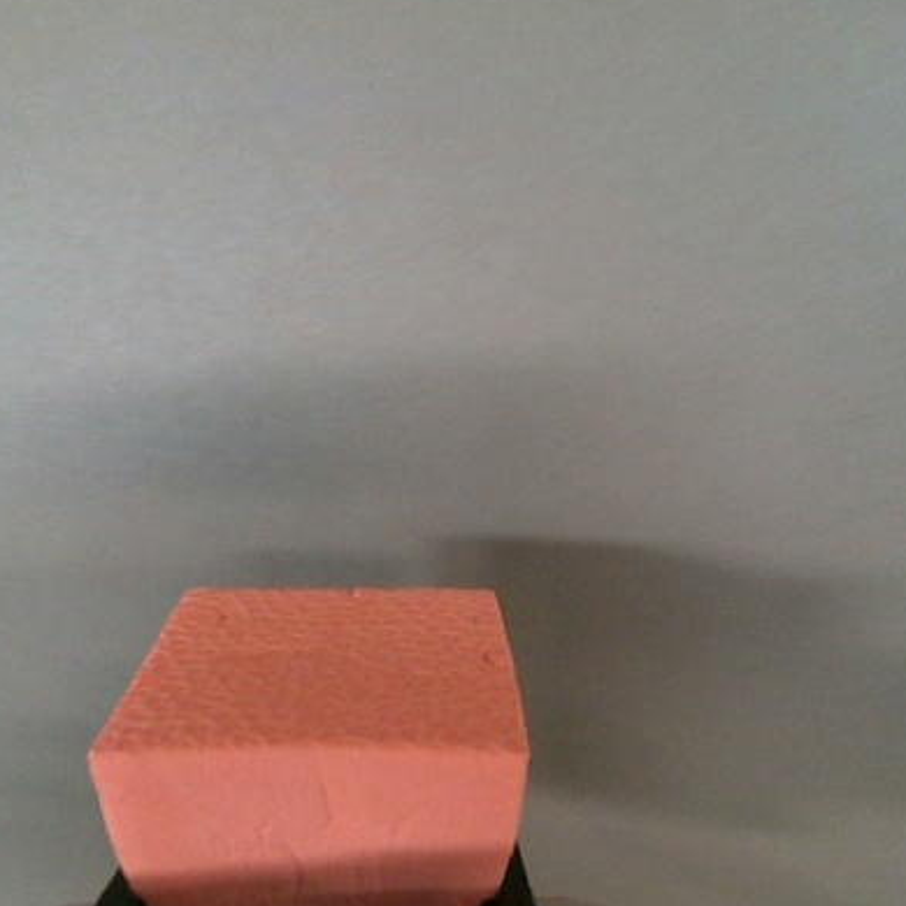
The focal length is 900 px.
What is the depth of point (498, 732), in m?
0.124
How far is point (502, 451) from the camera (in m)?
0.215
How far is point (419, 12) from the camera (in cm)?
19.5
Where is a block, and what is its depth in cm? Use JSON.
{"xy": [307, 765], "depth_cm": 12.1}
